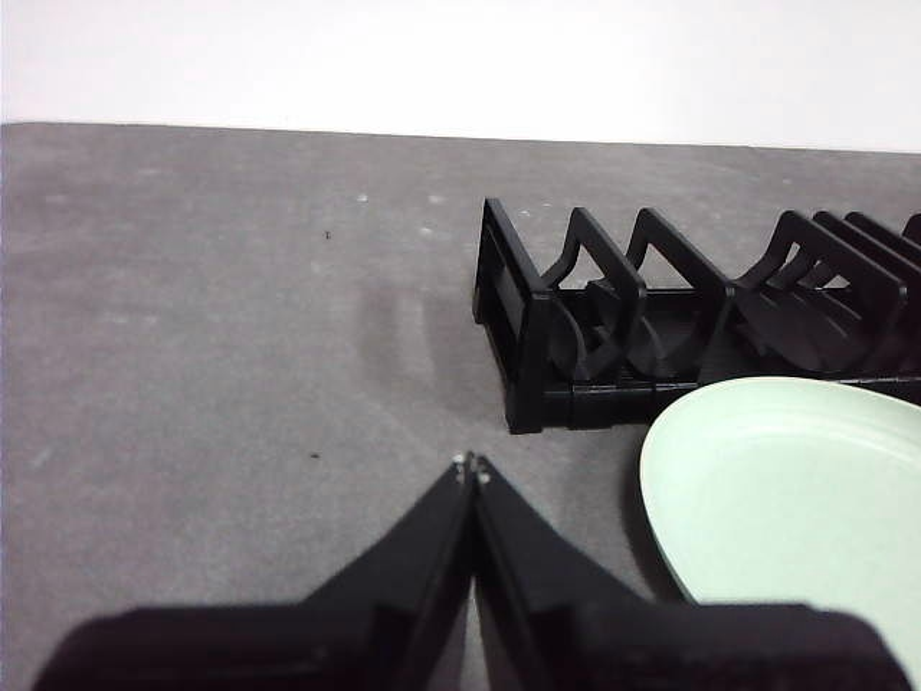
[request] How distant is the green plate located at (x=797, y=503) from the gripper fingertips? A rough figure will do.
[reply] 23 cm
